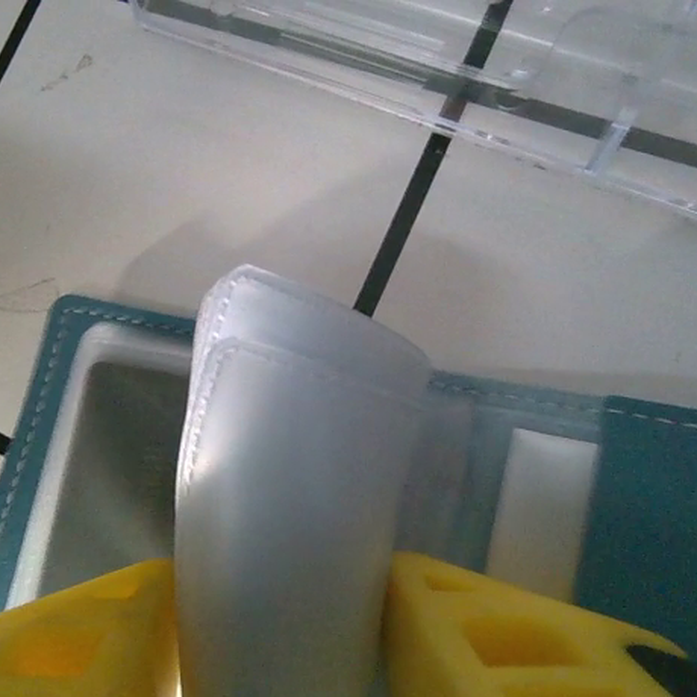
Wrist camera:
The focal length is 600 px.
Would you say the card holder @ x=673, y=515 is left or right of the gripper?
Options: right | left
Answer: right
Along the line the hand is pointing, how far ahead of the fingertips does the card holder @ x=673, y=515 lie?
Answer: 0.6 cm
